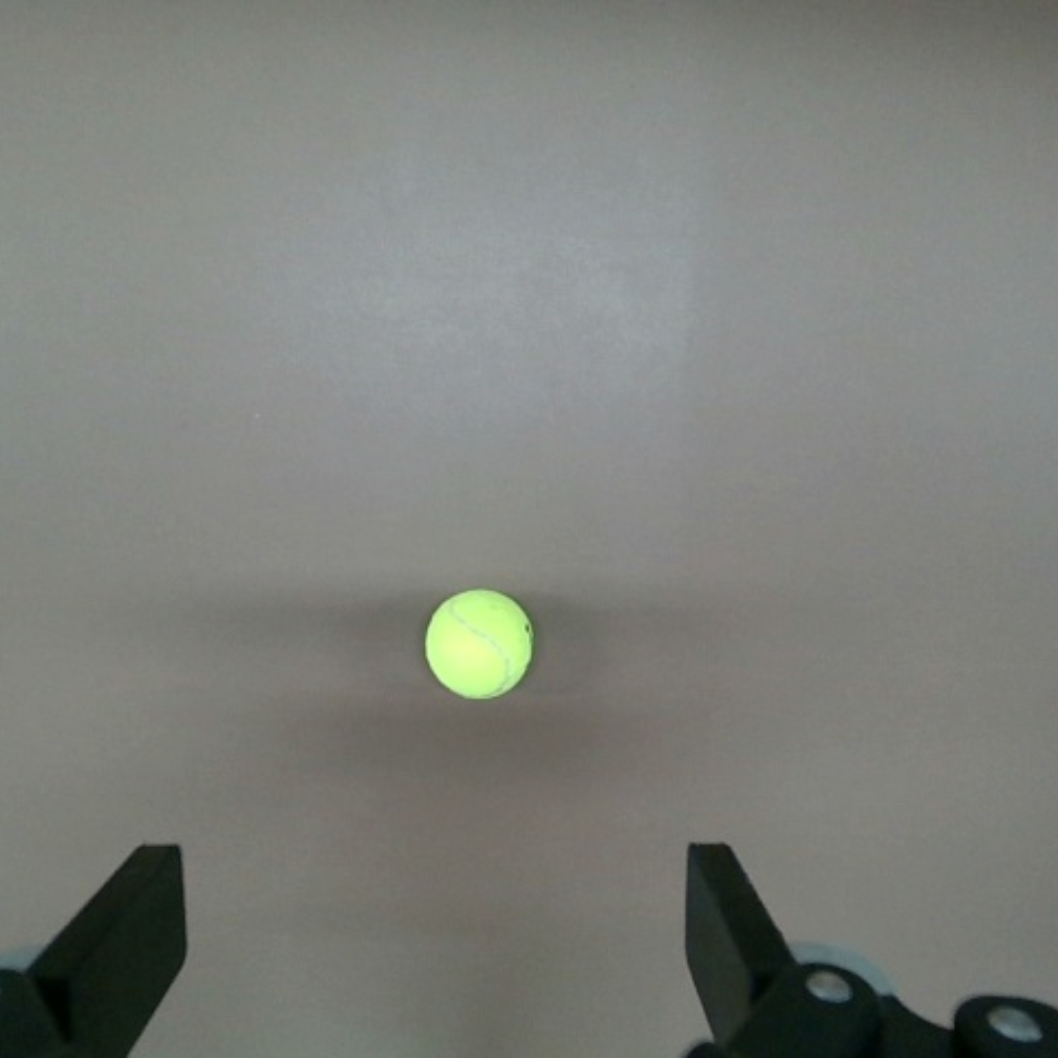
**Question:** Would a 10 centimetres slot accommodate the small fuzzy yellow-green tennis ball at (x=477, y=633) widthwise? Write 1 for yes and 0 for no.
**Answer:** 1

